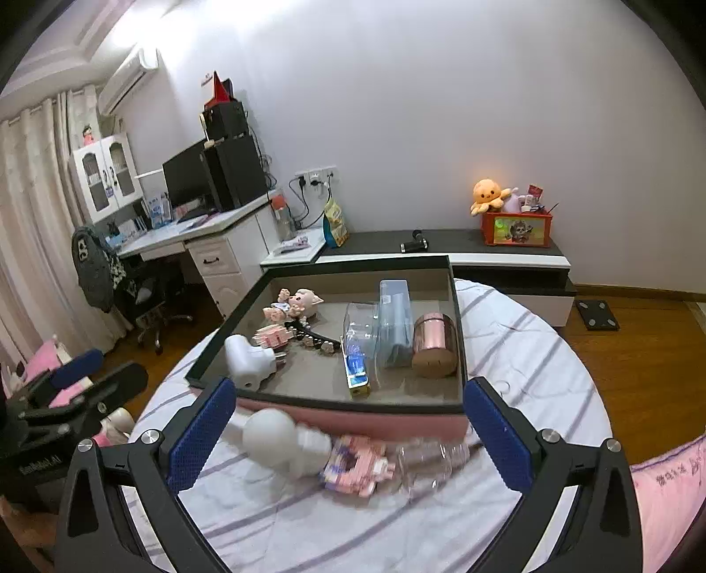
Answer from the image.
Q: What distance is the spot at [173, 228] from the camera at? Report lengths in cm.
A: Estimated at 143 cm.
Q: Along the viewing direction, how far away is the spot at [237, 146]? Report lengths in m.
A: Somewhere near 1.14 m.
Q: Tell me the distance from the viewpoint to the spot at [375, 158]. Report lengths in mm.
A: Looks like 1223 mm.
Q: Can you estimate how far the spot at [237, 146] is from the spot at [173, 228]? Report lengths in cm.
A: Around 69 cm, point to point.
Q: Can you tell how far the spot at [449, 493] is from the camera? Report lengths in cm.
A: I'd say 16 cm.
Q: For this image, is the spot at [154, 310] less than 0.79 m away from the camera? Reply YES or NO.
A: NO
